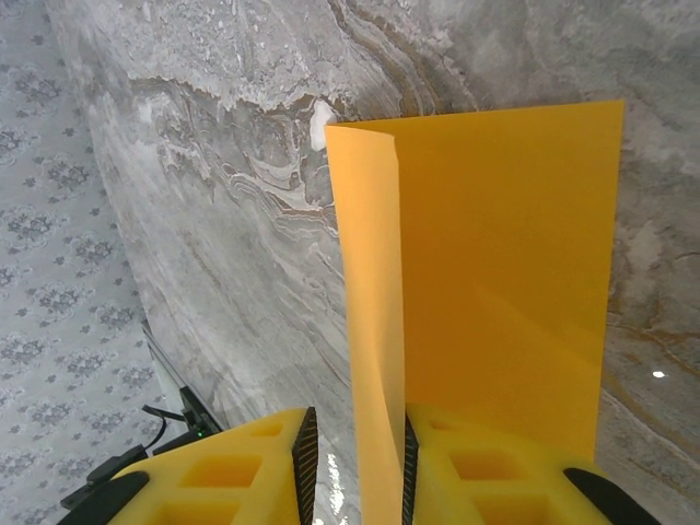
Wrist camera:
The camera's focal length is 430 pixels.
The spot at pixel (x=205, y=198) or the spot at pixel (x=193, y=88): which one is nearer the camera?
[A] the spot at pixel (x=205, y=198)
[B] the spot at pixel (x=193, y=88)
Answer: B
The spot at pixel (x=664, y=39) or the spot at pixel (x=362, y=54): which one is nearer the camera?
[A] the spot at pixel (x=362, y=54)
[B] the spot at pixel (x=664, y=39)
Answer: B
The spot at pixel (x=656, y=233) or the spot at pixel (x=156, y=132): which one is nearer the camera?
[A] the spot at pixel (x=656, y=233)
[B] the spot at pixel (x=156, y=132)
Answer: A
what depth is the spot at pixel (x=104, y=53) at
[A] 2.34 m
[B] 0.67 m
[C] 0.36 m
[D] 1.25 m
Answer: C
